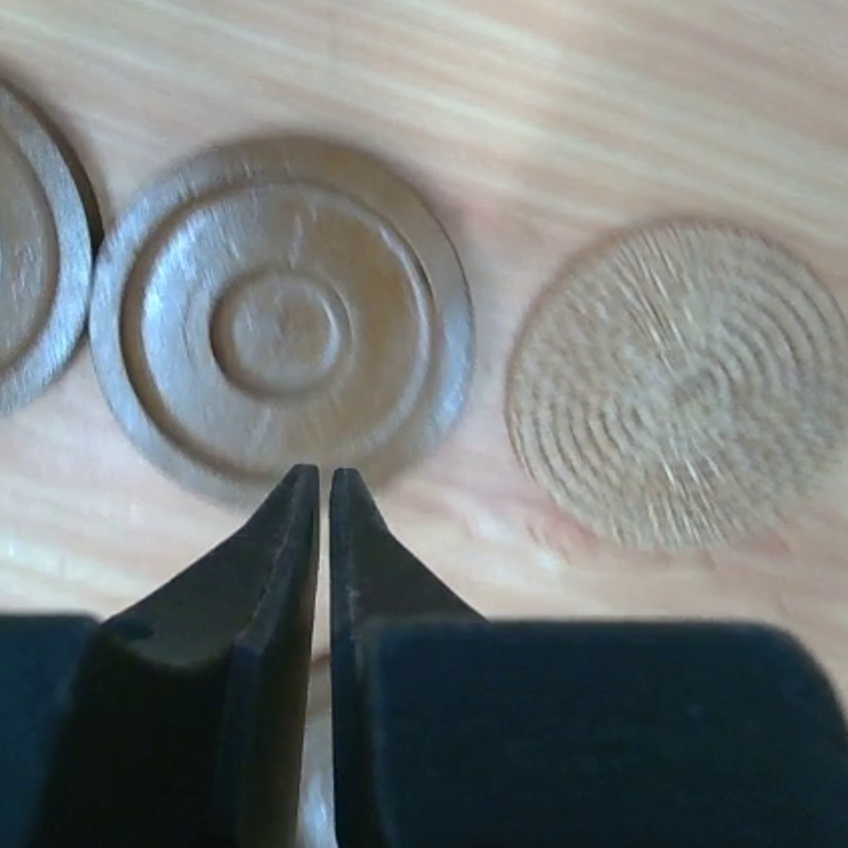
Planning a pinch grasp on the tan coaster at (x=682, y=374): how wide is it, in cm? 9.9 cm
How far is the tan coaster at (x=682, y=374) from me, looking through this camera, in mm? 225 mm
